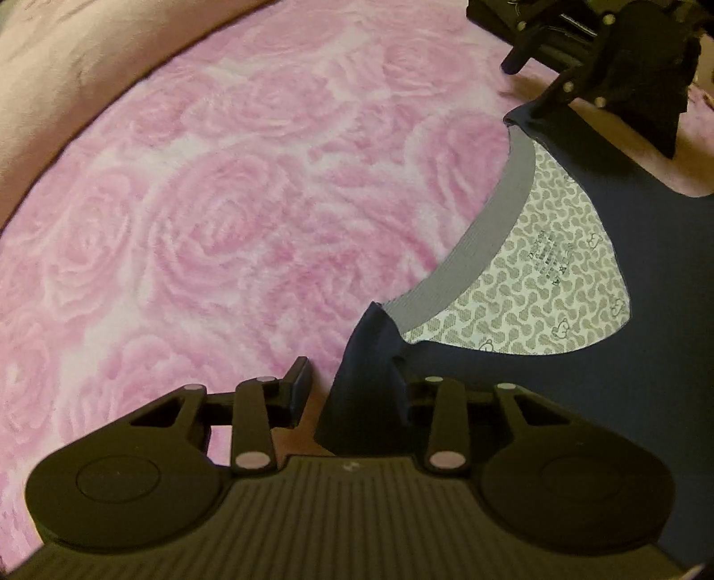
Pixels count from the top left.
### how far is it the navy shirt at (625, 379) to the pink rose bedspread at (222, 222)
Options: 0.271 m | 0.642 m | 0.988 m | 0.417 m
0.271 m

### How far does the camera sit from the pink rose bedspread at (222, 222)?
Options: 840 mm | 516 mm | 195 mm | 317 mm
195 mm

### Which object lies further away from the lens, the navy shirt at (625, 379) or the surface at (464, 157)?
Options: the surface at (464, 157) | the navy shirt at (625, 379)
the surface at (464, 157)

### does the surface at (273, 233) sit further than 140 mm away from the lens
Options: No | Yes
Yes

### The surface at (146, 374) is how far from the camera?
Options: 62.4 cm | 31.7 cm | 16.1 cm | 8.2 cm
16.1 cm

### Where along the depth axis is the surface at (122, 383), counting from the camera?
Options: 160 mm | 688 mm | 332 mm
160 mm

